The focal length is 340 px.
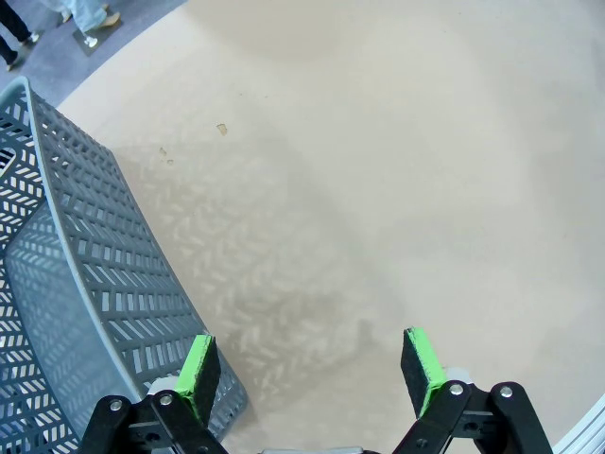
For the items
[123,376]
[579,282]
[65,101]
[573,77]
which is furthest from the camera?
[65,101]

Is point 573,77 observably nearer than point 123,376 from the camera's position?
No

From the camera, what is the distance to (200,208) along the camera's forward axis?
27.1cm

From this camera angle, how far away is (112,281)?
0.548ft

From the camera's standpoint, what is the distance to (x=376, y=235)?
24.8cm

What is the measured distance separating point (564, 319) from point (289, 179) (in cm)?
25.7

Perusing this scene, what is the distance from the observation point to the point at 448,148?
0.822 ft

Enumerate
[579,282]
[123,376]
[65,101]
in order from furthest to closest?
[65,101]
[579,282]
[123,376]

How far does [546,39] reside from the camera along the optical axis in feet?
0.833

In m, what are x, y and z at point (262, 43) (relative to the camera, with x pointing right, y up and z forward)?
(-0.037, 0.176, 0.292)

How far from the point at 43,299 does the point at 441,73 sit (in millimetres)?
444

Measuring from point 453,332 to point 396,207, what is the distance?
103 millimetres

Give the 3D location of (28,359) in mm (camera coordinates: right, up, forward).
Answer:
(-284, -138, 254)

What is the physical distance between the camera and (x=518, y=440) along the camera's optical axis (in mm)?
62

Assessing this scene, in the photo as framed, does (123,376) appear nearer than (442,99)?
Yes

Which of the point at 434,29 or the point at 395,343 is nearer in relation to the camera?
the point at 395,343

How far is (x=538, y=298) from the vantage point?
8.68 inches

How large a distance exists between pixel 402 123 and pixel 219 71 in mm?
173

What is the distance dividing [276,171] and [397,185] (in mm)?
95

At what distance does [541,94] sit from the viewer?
24.6 cm

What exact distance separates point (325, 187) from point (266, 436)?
0.201m

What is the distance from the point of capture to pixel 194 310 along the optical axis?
0.835 feet

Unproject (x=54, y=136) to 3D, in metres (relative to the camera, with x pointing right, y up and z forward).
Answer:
(-0.169, 0.062, 0.185)
